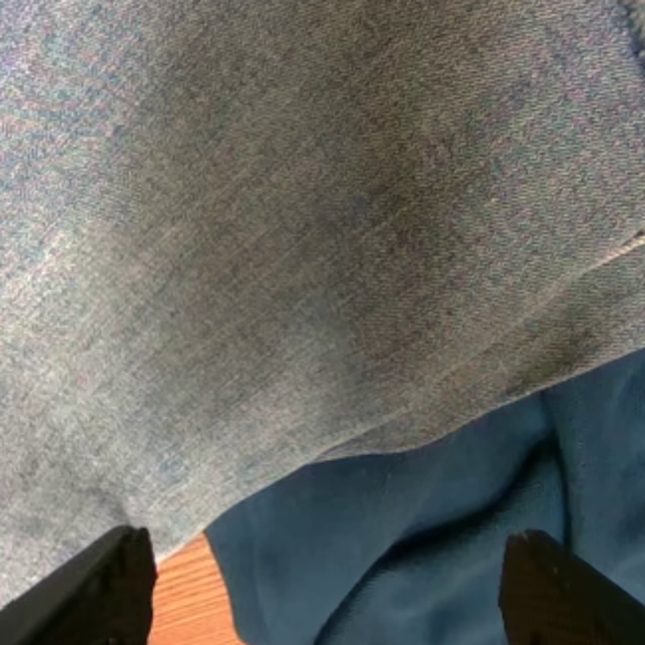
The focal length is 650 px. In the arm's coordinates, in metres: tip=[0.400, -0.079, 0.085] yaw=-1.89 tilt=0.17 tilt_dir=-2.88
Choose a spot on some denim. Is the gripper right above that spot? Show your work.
Denim: at (161, 231)
Where the gripper would land: (297, 306)
Gap right in the picture ≈ -0.030 m
Gap up in the picture ≈ 0.018 m
Picture right, in the arm's axes = (cos(yaw), sin(yaw)) = (cos(-1.89), sin(-1.89)) = (-0.314, -0.949)
Picture up, in the arm's axes = (-sin(yaw), cos(yaw)) = (0.949, -0.314)
Move = gap right × picture right + gap up × picture up = -0.030 × (-0.314, -0.949) + 0.018 × (0.949, -0.314) = (0.027, 0.023) m
Goal = tip + move = (0.400, -0.079) + (0.027, 0.023) = (0.427, -0.056) m
Distance to move = √(0.027² + 0.023²) = 0.035 m
Lined up (within 0.02 m)? 0.035 ≥ 0.02, so no
